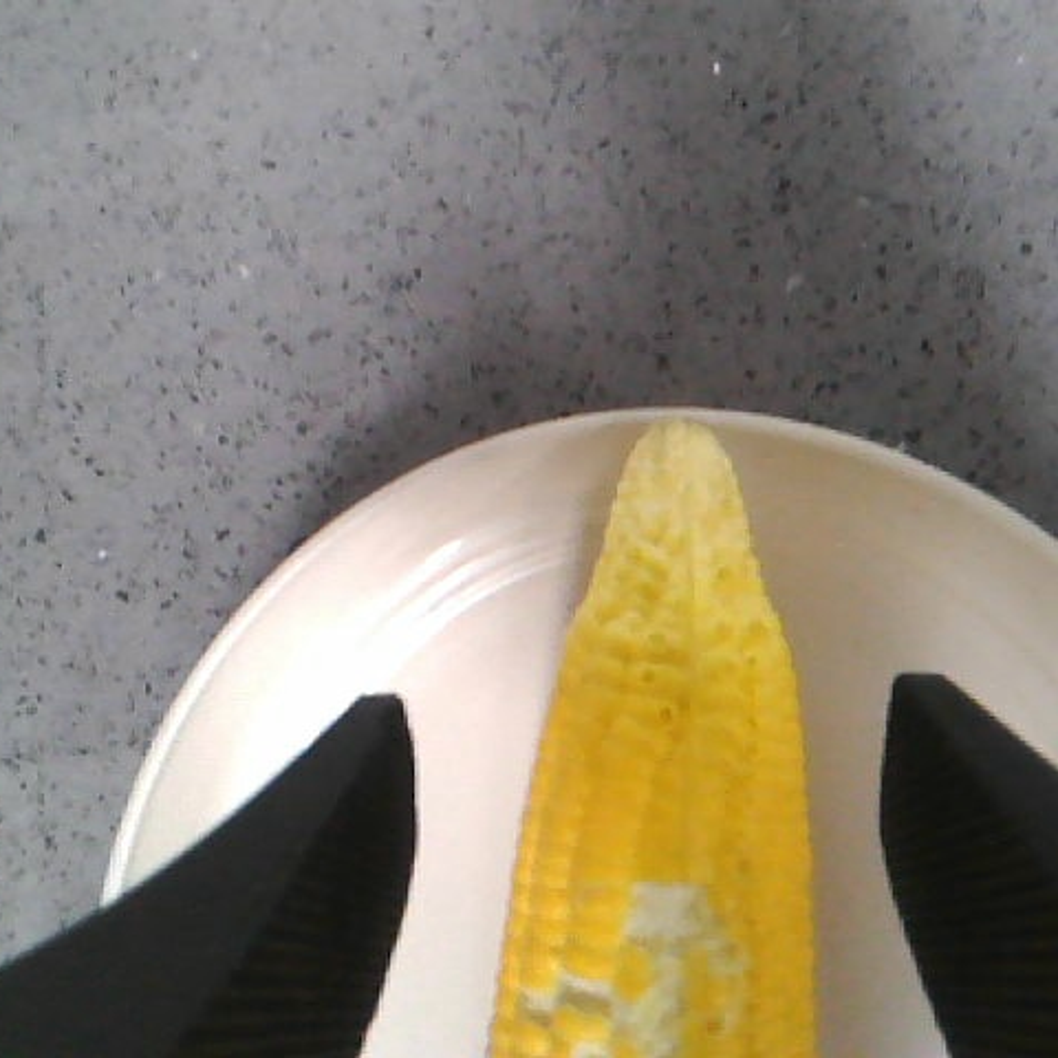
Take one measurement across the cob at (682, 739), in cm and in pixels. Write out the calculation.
Physical size ≈ 3.6 cm
Opposite edges: (543, 739), (801, 739)
Size in the image = 801 - 543 = 258 px
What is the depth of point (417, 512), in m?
0.177
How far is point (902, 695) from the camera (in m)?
0.114
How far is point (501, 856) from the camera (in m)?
0.183
